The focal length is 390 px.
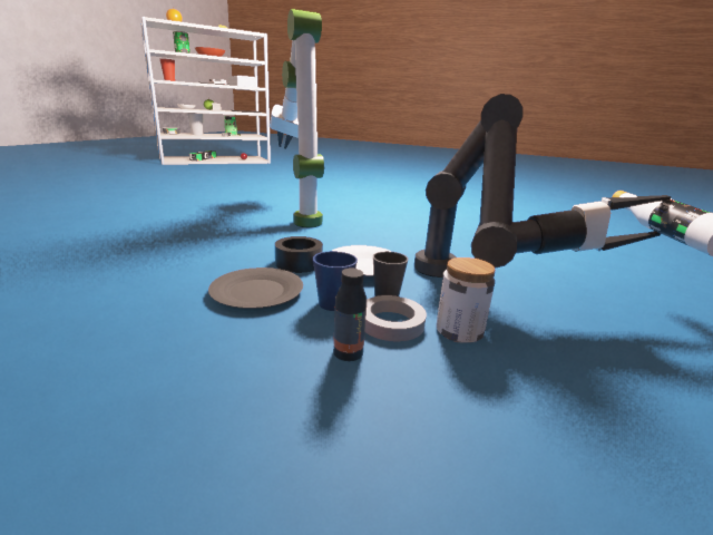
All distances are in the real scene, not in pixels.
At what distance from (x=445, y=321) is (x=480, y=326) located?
0.179 ft

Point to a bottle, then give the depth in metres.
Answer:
[676,222], 0.644 metres

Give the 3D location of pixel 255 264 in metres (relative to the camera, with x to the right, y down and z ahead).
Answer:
(-0.226, -0.006, 0.863)

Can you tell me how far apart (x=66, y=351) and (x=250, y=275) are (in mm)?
326

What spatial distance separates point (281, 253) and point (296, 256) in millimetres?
37

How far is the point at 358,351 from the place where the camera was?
55.4cm

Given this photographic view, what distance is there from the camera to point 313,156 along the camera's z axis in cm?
108.8

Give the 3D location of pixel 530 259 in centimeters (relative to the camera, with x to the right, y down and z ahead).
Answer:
(45.1, -2.2, 99.7)

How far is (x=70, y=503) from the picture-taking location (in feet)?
1.124

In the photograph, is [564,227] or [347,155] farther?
[347,155]

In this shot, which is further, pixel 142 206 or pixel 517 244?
pixel 142 206

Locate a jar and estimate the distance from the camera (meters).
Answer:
[466,300], 0.581 meters

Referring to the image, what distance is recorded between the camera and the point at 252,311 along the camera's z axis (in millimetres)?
671

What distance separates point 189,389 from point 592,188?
7.377 feet

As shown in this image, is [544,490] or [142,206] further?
[142,206]

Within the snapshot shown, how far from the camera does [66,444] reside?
1.310 ft

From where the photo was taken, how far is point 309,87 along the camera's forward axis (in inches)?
40.69

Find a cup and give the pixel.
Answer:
(389, 272)

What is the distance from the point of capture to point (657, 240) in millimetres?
1226

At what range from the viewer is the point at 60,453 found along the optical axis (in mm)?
389
